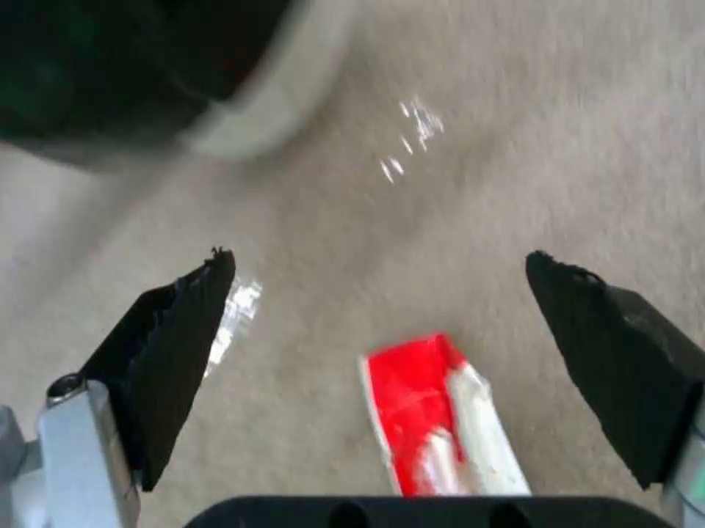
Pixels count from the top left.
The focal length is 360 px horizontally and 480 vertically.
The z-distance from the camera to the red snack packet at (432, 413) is 0.246 meters.
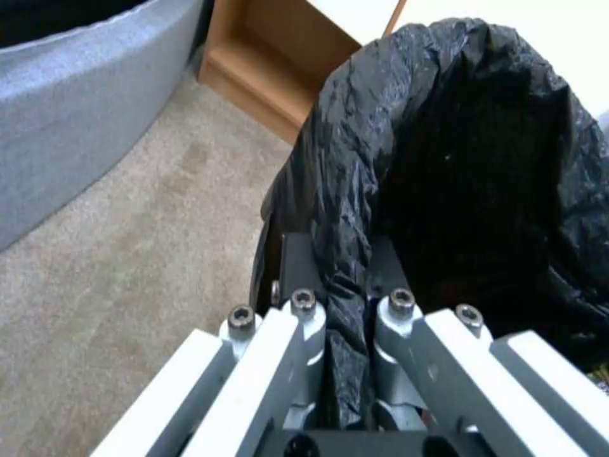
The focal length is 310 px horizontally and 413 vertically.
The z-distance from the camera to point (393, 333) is 0.088 meters.
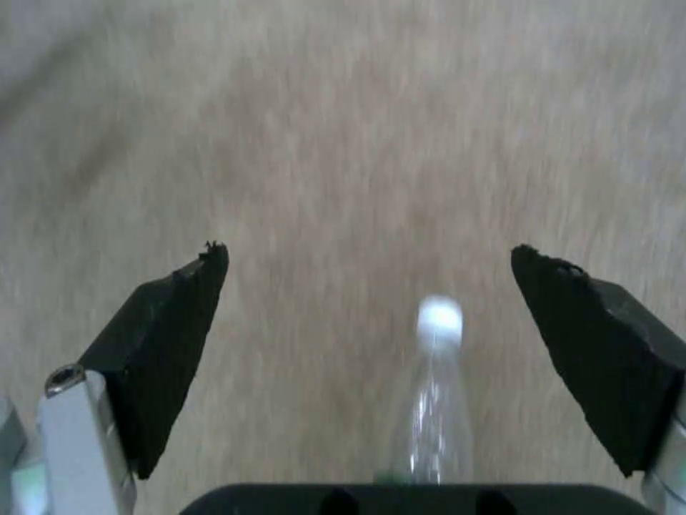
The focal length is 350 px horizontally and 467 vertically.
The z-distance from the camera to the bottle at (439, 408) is 0.254 meters.
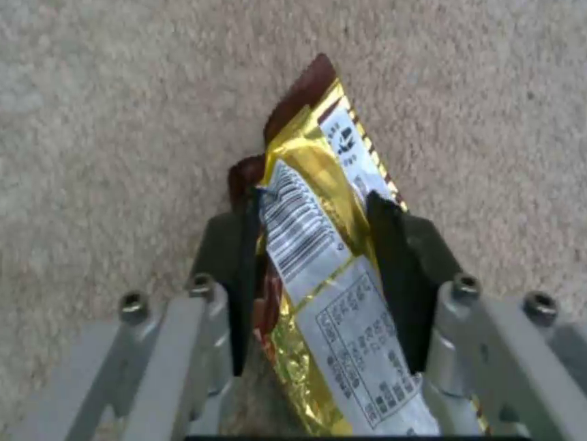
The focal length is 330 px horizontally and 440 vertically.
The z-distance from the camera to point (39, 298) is 0.119 meters.
